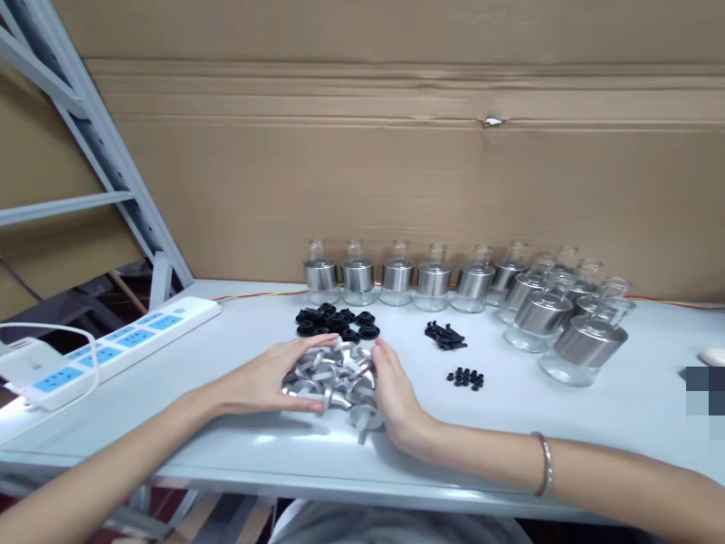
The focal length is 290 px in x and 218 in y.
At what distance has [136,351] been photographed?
1.292 ft

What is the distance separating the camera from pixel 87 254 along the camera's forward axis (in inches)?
19.93

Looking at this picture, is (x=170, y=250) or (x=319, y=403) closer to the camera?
(x=319, y=403)

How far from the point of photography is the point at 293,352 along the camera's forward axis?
12.58 inches

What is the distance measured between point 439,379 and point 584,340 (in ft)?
0.58

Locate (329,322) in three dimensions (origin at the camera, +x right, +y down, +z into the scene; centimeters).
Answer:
(-4.7, 10.1, 43.2)

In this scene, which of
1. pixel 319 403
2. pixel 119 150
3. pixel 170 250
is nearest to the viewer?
pixel 319 403

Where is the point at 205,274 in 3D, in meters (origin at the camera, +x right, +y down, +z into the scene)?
(-0.320, 0.008, 0.614)

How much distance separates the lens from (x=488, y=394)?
0.32 meters

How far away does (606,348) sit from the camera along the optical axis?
0.29 metres

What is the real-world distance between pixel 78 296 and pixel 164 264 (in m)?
0.77

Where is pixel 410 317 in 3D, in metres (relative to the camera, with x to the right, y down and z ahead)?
(0.082, 0.100, 0.465)

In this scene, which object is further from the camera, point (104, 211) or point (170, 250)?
point (170, 250)

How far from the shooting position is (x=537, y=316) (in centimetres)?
36.3

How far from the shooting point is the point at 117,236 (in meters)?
0.52

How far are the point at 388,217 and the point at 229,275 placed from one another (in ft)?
1.16

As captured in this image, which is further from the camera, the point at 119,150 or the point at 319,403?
the point at 119,150

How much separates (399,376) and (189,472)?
217mm

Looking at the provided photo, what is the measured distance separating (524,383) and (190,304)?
51.6 centimetres

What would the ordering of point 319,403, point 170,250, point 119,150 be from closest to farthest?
point 319,403 → point 119,150 → point 170,250

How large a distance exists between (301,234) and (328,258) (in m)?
0.07

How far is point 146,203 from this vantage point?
50.9 cm

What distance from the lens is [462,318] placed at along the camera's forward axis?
46.3 centimetres
